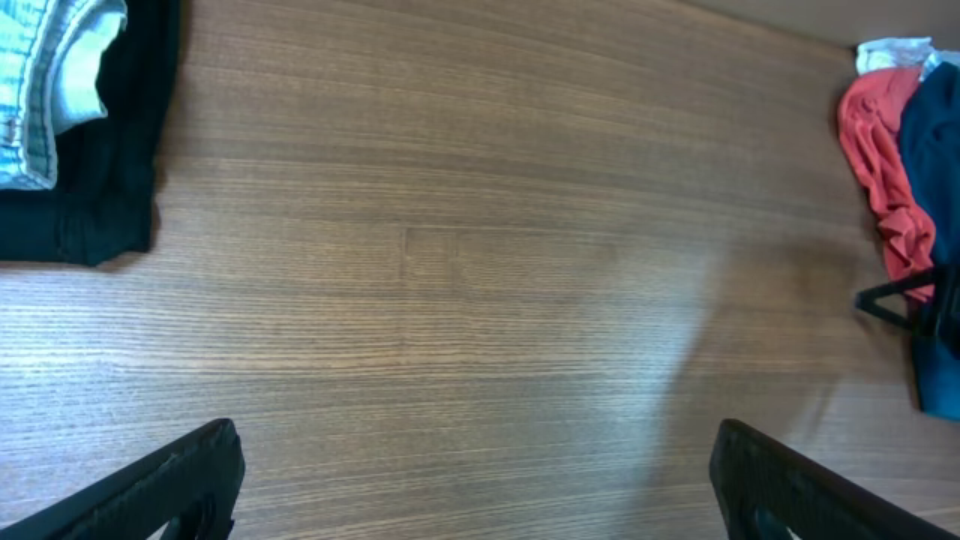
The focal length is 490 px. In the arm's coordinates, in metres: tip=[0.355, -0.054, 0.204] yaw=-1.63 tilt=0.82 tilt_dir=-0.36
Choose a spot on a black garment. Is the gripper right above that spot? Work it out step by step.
Black garment: pixel (81, 222)
Spot straight below the gripper: (366, 434)
Offset right in the image ≈ -0.158 m
Offset up in the image ≈ 0.104 m
Image right, in the arm's axes = (cos(yaw), sin(yaw)) = (cos(-1.63), sin(-1.63)) = (-0.059, -0.998)
Image up, in the arm's axes = (-sin(yaw), cos(yaw)) = (0.998, -0.059)
Move = offset right · image right + offset up · image up = -0.158 · (-0.059, -0.998) + 0.104 · (0.998, -0.059) = (0.113, 0.152) m
Goal = tip + move = (0.355, -0.054) + (0.113, 0.152) = (0.468, 0.098) m
Length of the move = √(0.113² + 0.152²) = 0.189 m
Lined up (within 0.02 m)? 0.189 ≥ 0.02, so no
